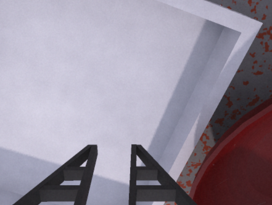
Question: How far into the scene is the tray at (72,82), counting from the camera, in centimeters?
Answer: Close to 18.6 cm.

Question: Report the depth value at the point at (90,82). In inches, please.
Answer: It's 7.3 in away.

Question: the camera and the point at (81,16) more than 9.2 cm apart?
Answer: yes

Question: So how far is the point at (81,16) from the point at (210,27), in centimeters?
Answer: They're about 8.1 cm apart.

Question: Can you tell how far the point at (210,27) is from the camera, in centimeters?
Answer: Close to 16.6 cm.

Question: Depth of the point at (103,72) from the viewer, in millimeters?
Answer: Somewhere near 182 mm.

